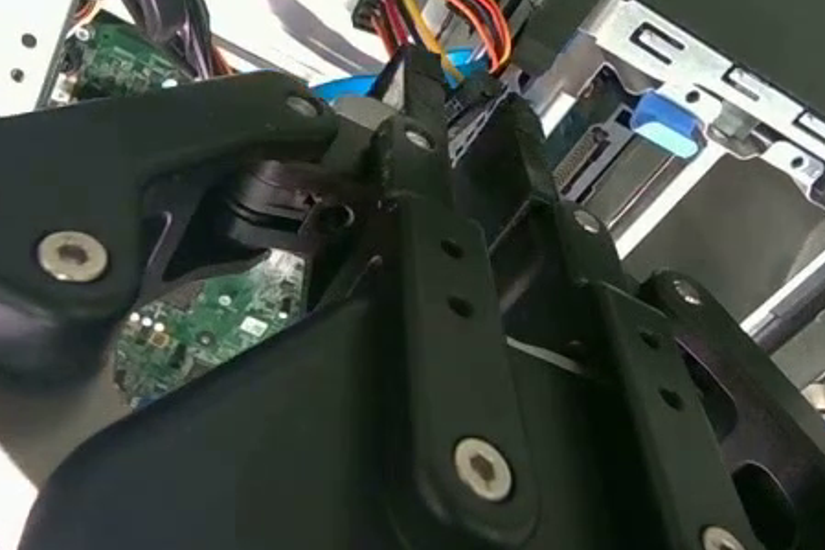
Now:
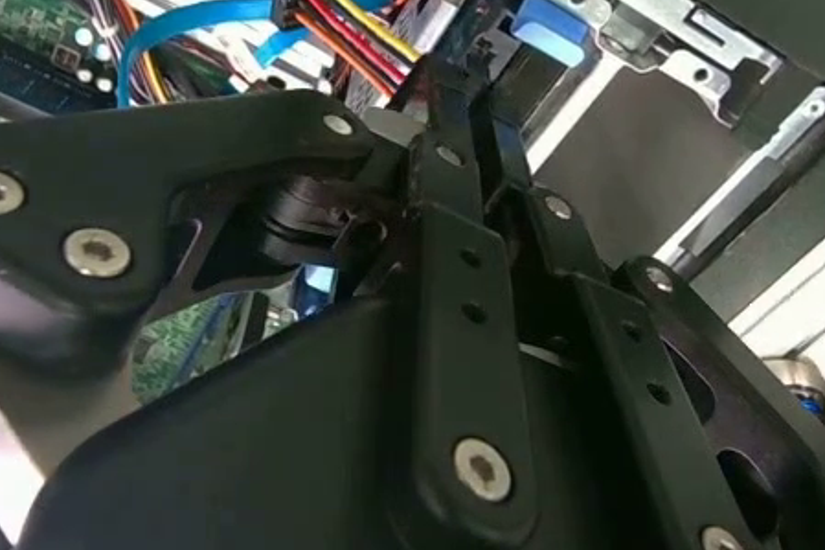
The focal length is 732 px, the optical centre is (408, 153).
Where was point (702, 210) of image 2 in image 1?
[794, 281]
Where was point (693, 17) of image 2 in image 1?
[801, 119]
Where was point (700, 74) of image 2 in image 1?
[797, 161]
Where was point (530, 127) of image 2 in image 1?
[634, 206]
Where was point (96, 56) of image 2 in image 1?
hidden
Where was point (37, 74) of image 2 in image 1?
hidden
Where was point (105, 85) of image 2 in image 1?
hidden
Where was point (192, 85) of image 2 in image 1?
hidden
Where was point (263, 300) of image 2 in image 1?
hidden
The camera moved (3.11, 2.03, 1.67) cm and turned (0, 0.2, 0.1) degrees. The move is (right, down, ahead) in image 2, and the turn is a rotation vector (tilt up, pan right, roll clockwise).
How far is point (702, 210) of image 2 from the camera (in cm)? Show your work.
Match in image 1: (794, 281)
Lens distortion: small
Corrected for the turn = (794, 281) rotated by (0, -0.2, -0.1) degrees = (791, 280)
Disparity in x = 791 - 702 = 89 px
Pixels from centre = 791 - 408 = 383 px
Depth = (focal length × move right - pixels from centre × move ahead) / disparity = (732 × 3.11 - 383 × 1.67) / 89 = (2276.52 - 639.61) / 89 = 1636.91 / 89 = 18.4 cm
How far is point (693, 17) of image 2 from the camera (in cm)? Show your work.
Match in image 1: (801, 119)
Lens distortion: small
Corrected for the turn = (801, 119) rotated by (0, -0.2, -0.1) degrees = (798, 118)
Disparity in x = 798 - 693 = 105 px
Pixels from centre = 798 - 408 = 390 px
Depth = (focal length × move right - pixels from centre × move ahead) / disparity = (732 × 3.11 - 390 × 1.67) / 105 = (2276.52 - 651.3) / 105 = 1625.22 / 105 = 15.5 cm
